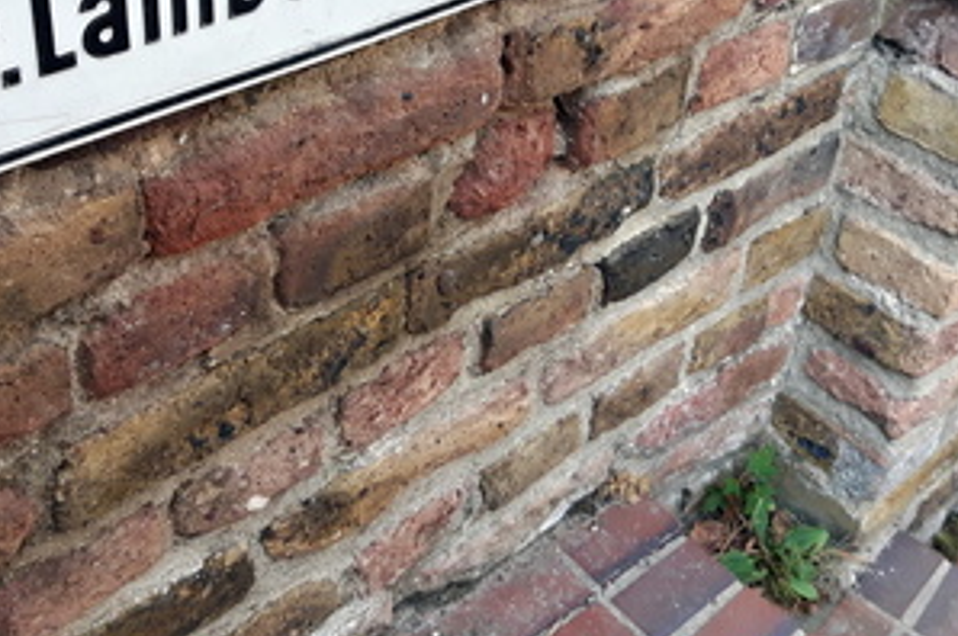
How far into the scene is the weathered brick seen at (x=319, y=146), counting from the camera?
0.965 m.
